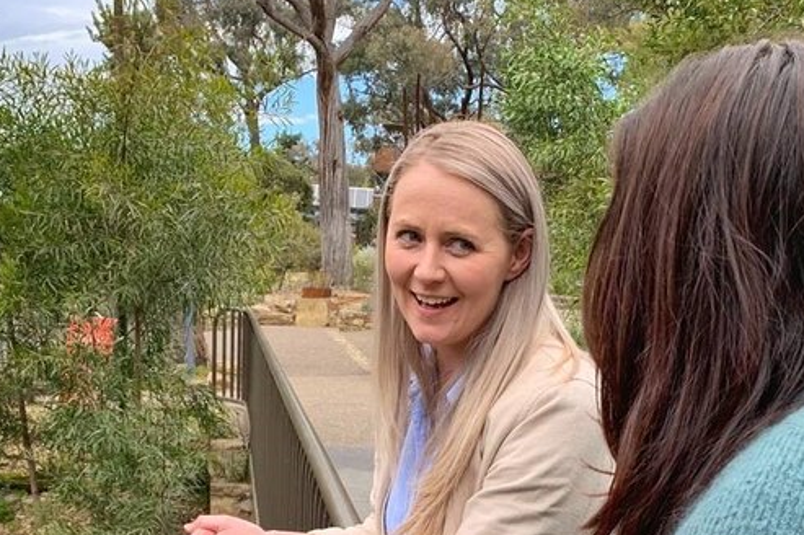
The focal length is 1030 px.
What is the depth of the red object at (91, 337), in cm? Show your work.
Edge pixels: (65, 335), (116, 335)
Actual size ≈ 31.7 cm
Apparent size = 116 − 65 = 51 px
Distance from the camera = focal length × actual size / apparent size = 1030 × 31.7 / 51 = 640.2 cm
